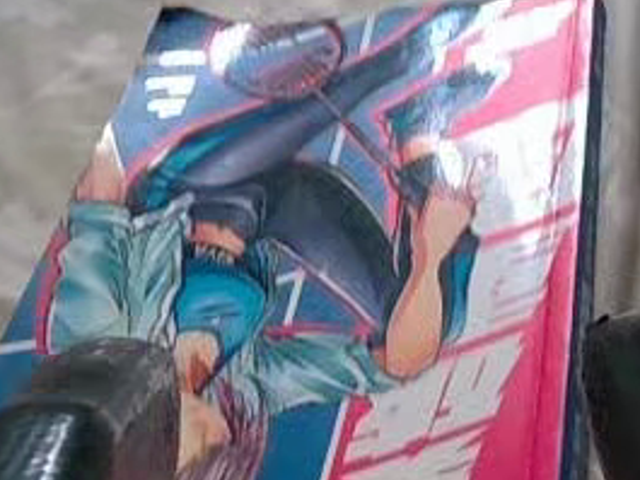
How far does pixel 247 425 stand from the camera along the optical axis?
216 mm

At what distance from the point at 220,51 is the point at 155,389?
24.1 centimetres

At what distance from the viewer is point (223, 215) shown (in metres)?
0.268

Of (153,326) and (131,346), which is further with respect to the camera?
(153,326)

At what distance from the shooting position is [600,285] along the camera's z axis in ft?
0.741

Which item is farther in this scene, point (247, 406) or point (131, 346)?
point (247, 406)

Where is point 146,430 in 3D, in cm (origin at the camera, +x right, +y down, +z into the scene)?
(-1.6, 1.7, 8.7)

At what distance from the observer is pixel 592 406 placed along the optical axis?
10.7 cm

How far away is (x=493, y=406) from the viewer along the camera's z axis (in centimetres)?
20.2

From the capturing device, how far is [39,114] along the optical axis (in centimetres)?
33.7

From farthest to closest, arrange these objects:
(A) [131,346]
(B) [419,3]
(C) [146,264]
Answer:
(B) [419,3]
(C) [146,264]
(A) [131,346]

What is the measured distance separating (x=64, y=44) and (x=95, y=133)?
0.195 ft

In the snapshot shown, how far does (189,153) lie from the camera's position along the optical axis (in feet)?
0.950

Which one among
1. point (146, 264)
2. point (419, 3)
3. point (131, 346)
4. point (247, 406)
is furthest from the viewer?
point (419, 3)

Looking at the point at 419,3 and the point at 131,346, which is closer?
the point at 131,346

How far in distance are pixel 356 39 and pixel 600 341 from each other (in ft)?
0.721

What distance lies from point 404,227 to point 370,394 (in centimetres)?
5.2

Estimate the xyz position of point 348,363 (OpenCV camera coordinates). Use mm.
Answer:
(6, 29, 221)

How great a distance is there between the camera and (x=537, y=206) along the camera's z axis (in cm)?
23.8

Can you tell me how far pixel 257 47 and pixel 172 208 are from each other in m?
0.074

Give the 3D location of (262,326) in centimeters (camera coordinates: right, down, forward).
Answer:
(-1.4, 2.2, 23.5)

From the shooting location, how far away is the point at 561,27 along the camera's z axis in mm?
280

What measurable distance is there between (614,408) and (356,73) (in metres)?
0.214
